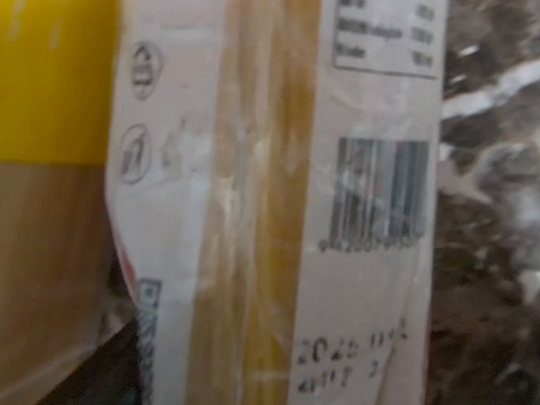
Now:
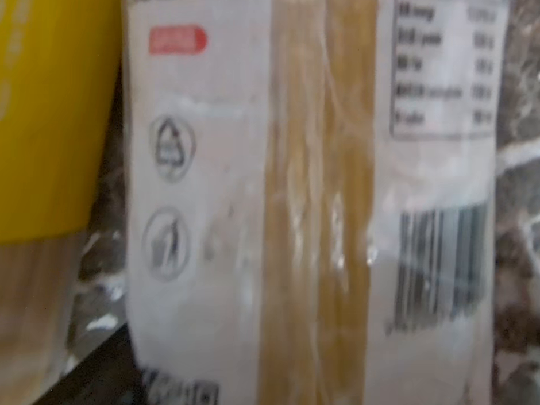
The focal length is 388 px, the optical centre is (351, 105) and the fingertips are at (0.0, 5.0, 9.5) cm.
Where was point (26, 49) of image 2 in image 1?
out of view
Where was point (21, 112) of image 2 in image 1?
[69, 45]
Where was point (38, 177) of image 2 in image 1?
[83, 107]
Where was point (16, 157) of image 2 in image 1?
[64, 85]
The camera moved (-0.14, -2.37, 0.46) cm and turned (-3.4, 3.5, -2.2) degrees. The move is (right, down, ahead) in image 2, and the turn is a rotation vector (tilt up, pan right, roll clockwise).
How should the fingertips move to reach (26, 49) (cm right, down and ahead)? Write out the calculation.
Match in image 1: out of view, so can't triangulate
Estimated depth ≈ 8.4 cm
Right of the camera = (x - centre x) * depth / focal length = (26 - 351) * 8.4 / 388 = -7.0 cm
Down from the camera = (y - centre y) * depth / focal length = (49 - 105) * 8.4 / 388 = -1.2 cm
From the fingertips = (right, down, depth) - fingertips = (-7.0, -1.2, 8.4) - (0.0, 5.0, 9.5) = (-7.0, -6.2, -1.1) cm
Between the fingers? no
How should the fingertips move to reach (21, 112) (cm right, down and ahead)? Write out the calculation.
Match in image 1: (69, 45)
Lens distortion: small
Without the rotation = (69, 45) rotated by (3.4, -3.5, 2.2) degrees = (30, 6)
Shift in y = 6 - 112 = -106 px
Pixels from centre = 6 - 105 = -99 px
Depth = (focal length * move down - pixels from centre * move ahead) / shift = (388 * (-2.37) - (-99) * 0.46) / (-106) = (-919.56 - (-45.54)) / (-106) = -874.02 / (-106) = 8.2 cm
Right of the camera = (x - centre x) * depth / focal length = (21 - 351) * 8.2 / 388 = -7.0 cm
Down from the camera = (y - centre y) * depth / focal length = (112 - 105) * 8.2 / 388 = 0.1 cm
From the fingertips = (right, down, depth) - fingertips = (-7.0, 0.1, 8.2) - (0.0, 5.0, 9.5) = (-7.0, -4.9, -1.3) cm
Between the fingers? no
